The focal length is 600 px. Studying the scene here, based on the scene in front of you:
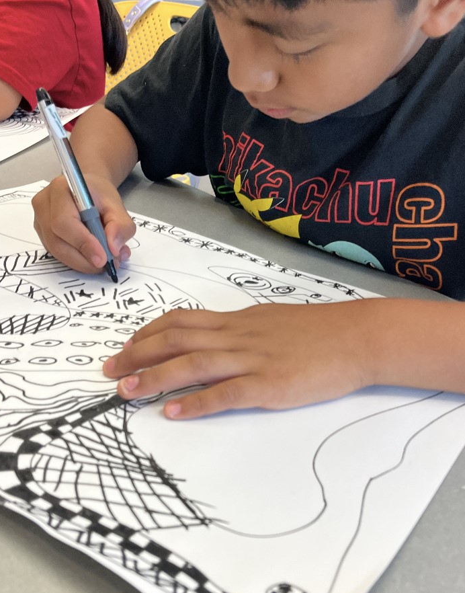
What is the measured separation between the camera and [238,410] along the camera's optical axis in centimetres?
36

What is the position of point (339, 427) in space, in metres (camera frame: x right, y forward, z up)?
(0.06, 0.35, -0.08)

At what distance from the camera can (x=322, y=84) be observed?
44cm

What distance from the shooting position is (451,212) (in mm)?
547

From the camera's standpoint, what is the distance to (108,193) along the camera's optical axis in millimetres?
610

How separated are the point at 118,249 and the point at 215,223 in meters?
0.14

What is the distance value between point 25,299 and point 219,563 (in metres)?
0.29

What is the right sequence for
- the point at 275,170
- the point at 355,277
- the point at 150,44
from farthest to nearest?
the point at 150,44 > the point at 275,170 > the point at 355,277

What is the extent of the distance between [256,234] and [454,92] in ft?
0.73

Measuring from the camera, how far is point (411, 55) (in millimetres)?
547

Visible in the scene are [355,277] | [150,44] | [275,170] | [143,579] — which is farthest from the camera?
[150,44]

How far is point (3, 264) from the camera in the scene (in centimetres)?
52

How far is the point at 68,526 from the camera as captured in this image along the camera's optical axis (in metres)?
0.27

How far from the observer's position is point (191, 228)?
0.62 meters

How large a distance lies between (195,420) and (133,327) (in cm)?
12

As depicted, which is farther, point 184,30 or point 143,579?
point 184,30

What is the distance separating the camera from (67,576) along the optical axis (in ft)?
0.85

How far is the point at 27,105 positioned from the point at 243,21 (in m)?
0.62

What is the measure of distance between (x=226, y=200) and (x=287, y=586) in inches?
20.8

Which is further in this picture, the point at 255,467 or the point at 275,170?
the point at 275,170

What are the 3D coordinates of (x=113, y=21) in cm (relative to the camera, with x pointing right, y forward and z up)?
(-20, 106, 47)

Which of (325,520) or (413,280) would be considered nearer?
(325,520)

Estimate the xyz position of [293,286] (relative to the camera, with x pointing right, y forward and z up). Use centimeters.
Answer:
(5, 51, 1)
